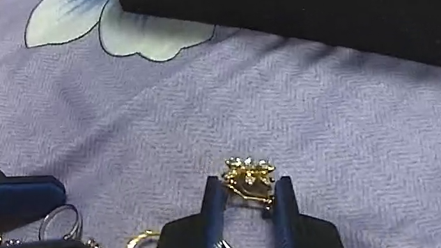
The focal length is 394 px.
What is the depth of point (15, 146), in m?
0.140
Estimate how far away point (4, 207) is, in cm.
11.3
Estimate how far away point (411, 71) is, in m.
0.152
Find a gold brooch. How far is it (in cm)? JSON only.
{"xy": [250, 176], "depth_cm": 12.7}
